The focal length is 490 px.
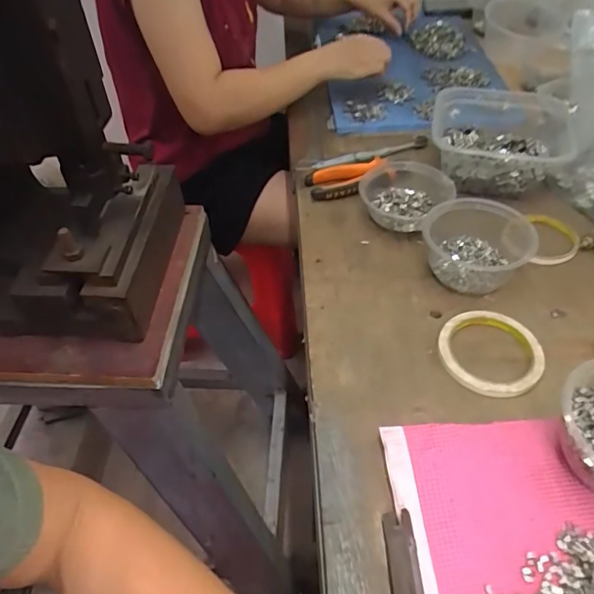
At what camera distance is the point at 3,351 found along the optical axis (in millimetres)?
556

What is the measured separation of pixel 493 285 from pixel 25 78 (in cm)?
49.8

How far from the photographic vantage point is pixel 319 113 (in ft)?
2.639

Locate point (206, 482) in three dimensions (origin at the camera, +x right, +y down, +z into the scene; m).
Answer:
(-0.124, 0.255, 0.680)

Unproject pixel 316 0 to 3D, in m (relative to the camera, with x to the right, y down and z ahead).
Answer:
(0.036, -0.545, 0.908)

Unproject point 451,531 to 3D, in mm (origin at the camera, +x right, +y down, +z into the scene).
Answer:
(116, 177, 373)

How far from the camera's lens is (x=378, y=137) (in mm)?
754

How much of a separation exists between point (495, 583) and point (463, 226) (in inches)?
14.45

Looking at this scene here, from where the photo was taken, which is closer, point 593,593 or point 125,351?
point 593,593

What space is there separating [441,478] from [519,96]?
0.593m

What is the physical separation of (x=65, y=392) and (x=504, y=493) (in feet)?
1.496

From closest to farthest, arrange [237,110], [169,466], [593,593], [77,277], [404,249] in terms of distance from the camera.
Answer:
[593,593]
[77,277]
[404,249]
[169,466]
[237,110]

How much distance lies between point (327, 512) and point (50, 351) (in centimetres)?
35.4

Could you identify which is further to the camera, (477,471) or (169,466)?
(169,466)

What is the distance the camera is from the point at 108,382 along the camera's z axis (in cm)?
53.4

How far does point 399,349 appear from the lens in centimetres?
49.8

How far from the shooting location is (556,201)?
2.166ft

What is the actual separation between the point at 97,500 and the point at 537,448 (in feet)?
1.153

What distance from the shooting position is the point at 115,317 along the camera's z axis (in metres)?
0.530

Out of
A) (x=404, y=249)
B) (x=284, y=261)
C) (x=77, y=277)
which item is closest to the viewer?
(x=77, y=277)

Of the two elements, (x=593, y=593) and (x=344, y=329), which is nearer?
(x=593, y=593)

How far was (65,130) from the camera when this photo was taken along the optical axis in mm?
470

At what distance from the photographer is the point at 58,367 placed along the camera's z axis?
532 millimetres
